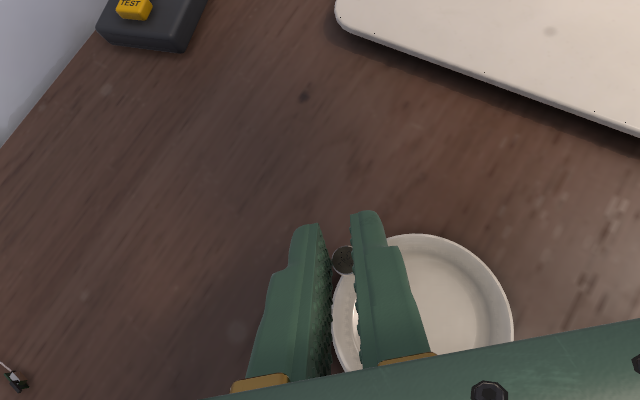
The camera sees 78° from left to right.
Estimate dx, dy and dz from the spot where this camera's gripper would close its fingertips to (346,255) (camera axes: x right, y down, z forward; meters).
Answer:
(0.002, 0.006, 0.002)

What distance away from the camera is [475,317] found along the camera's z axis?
183 mm

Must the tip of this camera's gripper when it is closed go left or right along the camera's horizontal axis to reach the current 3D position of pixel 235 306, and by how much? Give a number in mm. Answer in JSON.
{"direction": "left", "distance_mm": 54}

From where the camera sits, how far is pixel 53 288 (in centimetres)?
24.7

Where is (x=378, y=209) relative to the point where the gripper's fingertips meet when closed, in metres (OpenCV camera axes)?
(0.024, -0.010, 0.065)

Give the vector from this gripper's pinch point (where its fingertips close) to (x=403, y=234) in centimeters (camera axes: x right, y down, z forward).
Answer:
(3.3, 0.1, 3.9)

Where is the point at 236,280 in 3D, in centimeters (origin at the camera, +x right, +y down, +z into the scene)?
(-4.7, 4.5, 22.2)

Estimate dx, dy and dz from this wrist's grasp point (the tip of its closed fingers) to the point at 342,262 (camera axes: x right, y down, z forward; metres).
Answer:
(0.001, 0.009, 0.002)

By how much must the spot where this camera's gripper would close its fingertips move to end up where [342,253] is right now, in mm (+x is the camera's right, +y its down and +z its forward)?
(1, 6, 3)

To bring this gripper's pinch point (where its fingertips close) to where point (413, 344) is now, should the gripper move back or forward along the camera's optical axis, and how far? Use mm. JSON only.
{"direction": "back", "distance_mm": 71}

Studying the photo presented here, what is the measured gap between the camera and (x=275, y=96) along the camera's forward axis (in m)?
0.255

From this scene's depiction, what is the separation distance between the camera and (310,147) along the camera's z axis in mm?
238

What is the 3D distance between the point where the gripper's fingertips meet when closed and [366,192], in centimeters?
7.4

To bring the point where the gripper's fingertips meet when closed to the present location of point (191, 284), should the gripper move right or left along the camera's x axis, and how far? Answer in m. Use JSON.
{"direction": "left", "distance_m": 0.082}

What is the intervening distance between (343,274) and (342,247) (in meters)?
0.011

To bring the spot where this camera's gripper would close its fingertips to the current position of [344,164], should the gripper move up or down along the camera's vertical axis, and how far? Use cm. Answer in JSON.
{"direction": "up", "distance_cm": 3.6}

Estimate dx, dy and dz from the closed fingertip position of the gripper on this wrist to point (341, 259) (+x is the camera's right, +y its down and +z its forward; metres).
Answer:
(0.001, 0.008, 0.002)

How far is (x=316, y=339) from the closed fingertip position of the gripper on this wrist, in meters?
0.057
